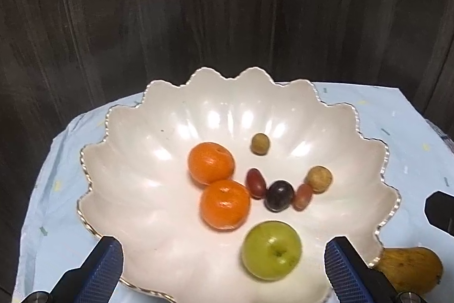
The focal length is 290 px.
The green apple stays put; if you carried the white scalloped bowl near (143, 197) there, would you move it right or left across the image?
right
Is the 3 in finger gap wide enough to fit the green apple? Answer yes or no.
Yes
With the white scalloped bowl near (143, 197) as the fixed target, is the green apple moved down or up in the image?
up
